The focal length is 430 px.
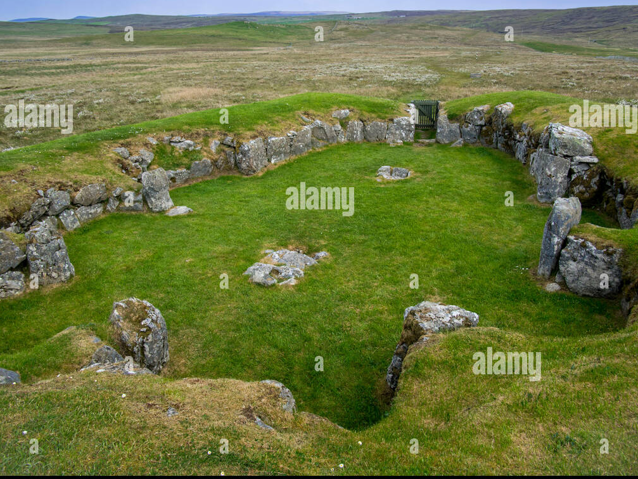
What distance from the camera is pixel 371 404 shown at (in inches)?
573

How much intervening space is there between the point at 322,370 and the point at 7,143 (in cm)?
3983

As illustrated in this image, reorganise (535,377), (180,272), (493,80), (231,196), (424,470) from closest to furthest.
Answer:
(424,470), (535,377), (180,272), (231,196), (493,80)

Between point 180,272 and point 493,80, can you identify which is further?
point 493,80

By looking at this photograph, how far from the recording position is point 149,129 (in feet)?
110

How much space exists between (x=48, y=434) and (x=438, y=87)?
202 feet

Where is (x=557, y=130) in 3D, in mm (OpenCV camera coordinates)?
(15687, -7190, 28201)

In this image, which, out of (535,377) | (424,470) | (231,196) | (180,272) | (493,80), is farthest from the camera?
(493,80)

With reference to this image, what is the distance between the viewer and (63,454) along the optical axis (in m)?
9.25

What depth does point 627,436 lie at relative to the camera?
907 centimetres

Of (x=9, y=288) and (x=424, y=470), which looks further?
(x=9, y=288)

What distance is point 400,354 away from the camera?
1517 centimetres

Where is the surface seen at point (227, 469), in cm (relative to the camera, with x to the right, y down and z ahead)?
(-190, 477, 911)

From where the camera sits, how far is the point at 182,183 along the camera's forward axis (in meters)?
32.0

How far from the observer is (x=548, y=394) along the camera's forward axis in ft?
35.7

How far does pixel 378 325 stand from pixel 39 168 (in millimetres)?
22760

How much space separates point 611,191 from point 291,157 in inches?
910

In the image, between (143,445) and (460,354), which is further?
(460,354)

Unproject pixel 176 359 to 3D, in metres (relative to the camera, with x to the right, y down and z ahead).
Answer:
(-5.43, 4.55, 16.55)

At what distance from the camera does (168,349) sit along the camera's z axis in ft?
55.0

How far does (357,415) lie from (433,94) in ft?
167

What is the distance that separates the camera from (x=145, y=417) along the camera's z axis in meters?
10.7

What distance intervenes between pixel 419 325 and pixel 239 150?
23.6 metres
